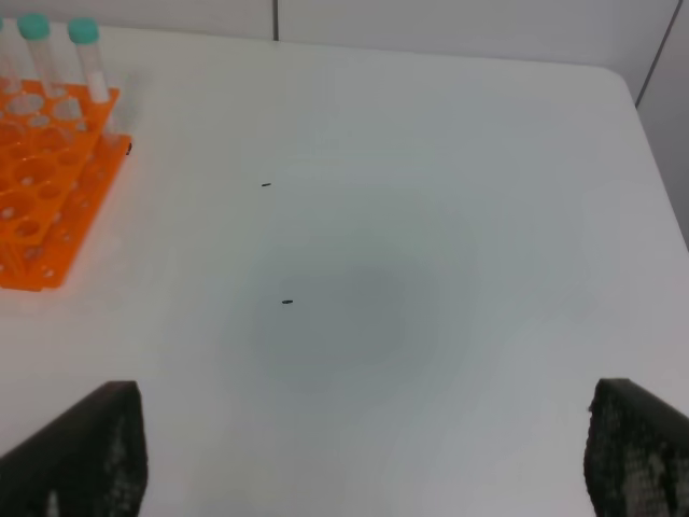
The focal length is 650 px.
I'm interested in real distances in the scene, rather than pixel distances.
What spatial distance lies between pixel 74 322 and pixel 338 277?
18.7cm

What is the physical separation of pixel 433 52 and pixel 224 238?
0.33m

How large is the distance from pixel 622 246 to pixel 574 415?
0.17 m

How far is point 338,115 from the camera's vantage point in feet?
2.04

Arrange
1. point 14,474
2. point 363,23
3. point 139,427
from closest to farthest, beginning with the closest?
point 14,474 → point 139,427 → point 363,23

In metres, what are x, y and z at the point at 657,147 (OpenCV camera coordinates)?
(0.343, -0.124, 0.732)

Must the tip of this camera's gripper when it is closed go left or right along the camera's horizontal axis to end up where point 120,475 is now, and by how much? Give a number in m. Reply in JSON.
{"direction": "left", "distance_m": 0.039}

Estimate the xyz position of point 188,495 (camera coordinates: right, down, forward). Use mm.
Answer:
(-91, 136, 381)

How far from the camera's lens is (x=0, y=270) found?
46.4 cm

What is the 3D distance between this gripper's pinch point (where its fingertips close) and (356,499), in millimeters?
287

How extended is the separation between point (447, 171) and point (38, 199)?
327mm

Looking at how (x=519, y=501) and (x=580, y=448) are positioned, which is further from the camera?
(x=519, y=501)

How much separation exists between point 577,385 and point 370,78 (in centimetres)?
37.2

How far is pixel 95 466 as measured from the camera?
0.10m

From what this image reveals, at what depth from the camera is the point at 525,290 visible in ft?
1.62

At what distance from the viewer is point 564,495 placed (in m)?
0.39

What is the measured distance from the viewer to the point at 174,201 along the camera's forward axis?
0.54 meters

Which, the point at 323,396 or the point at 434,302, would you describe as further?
the point at 434,302

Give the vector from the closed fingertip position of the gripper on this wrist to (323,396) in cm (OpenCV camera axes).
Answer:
(-1.8, 6.0, 30.7)

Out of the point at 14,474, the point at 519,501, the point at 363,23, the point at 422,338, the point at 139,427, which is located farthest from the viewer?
the point at 363,23

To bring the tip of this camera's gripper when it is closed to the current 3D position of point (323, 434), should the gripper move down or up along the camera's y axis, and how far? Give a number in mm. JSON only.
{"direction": "down", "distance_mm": 80}

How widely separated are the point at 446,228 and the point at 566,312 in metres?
0.11

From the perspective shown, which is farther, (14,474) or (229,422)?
(229,422)

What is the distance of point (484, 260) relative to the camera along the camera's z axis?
513mm

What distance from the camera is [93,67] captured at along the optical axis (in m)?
0.49

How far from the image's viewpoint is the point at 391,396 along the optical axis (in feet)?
1.41

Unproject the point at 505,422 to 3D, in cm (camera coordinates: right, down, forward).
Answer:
(10.2, 10.5, 42.3)
